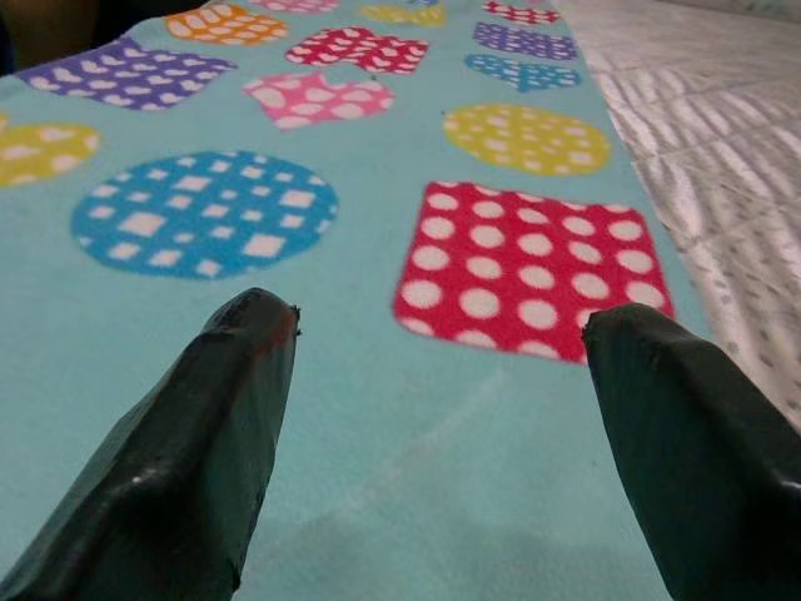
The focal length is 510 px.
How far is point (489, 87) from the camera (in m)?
0.50
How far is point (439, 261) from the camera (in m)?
0.27
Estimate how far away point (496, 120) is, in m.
0.43
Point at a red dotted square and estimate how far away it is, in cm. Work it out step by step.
Location: (510, 269)
Endpoints: (408, 255), (668, 295)
Size in pixels = √((668 − 408)² + (295 − 255)²) = 263 px
Physical size ≈ 13.8 cm
Distance from the camera = focal length × physical size ÷ size in pixels = 510 × 13.8 ÷ 263 = 26.8 cm
